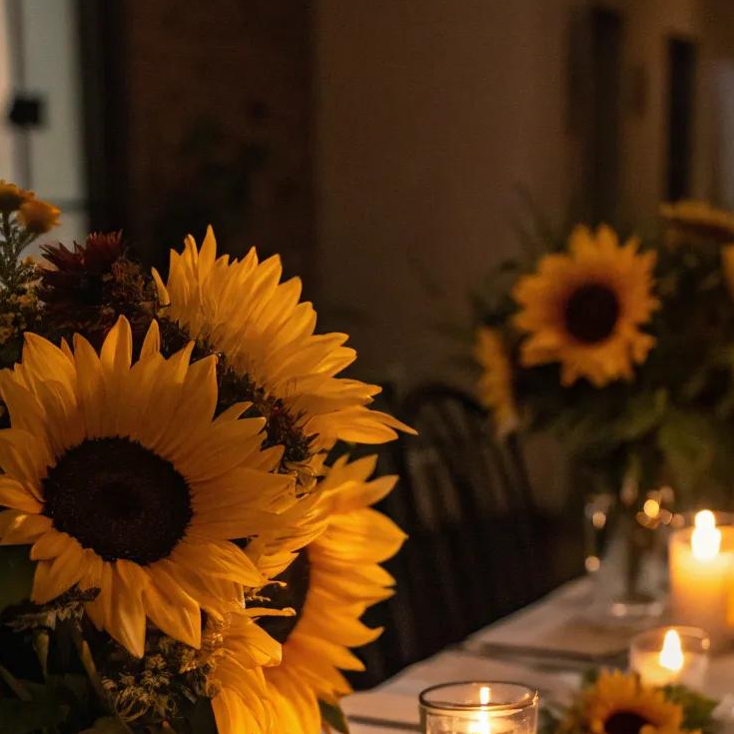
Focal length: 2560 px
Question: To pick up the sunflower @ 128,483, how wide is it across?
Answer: 0.6 feet

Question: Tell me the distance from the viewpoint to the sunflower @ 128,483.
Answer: 4.5 feet

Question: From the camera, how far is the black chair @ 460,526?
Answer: 10.4 feet

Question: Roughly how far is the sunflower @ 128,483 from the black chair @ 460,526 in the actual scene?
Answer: 5.9 feet

